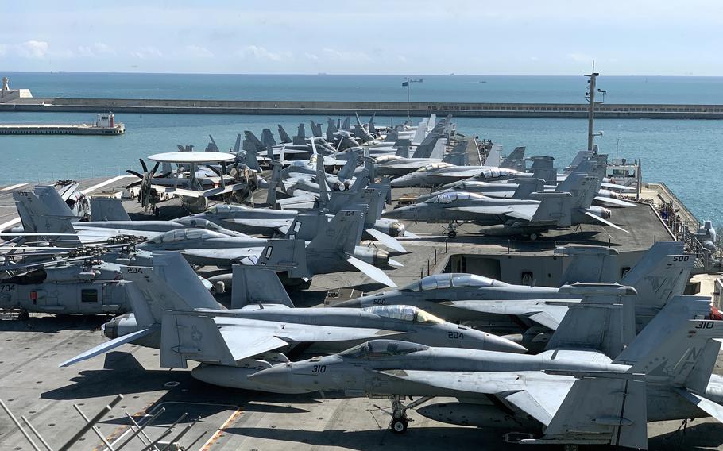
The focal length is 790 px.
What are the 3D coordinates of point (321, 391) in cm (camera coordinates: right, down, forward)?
(-123, 511, 2411)

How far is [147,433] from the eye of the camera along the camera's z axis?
854 inches

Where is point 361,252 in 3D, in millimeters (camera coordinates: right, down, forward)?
(-19, 1277, 36594)

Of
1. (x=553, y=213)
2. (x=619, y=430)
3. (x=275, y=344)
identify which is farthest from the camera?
(x=553, y=213)

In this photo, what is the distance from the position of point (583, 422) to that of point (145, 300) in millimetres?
14818

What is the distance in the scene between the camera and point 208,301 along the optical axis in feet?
88.5

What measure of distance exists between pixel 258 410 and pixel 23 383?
860 cm

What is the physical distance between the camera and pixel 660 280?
2809 centimetres

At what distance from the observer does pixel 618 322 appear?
23859 mm

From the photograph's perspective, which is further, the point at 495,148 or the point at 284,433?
the point at 495,148

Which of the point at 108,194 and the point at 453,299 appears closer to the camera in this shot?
the point at 453,299

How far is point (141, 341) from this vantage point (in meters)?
26.5

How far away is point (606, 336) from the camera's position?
23.9 metres

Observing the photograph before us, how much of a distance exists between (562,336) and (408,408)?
548 cm

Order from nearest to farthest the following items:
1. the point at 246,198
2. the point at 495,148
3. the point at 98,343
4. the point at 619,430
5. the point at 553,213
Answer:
1. the point at 619,430
2. the point at 98,343
3. the point at 553,213
4. the point at 246,198
5. the point at 495,148

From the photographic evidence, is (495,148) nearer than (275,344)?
No

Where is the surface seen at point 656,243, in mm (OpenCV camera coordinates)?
(10830, 656, 28812)

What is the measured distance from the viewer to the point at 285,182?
65125 millimetres

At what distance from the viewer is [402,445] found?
21.4 meters

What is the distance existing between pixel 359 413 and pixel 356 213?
1306cm

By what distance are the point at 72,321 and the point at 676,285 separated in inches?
957

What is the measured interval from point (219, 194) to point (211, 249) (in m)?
20.3

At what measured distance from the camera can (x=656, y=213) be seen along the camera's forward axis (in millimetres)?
56812
